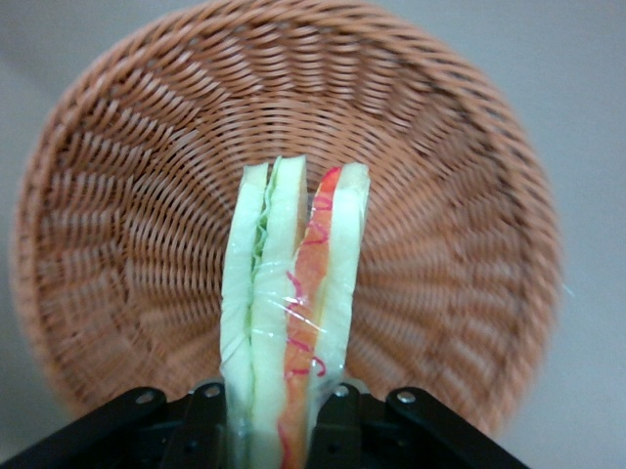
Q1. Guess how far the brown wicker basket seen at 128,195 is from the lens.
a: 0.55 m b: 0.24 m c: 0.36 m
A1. b

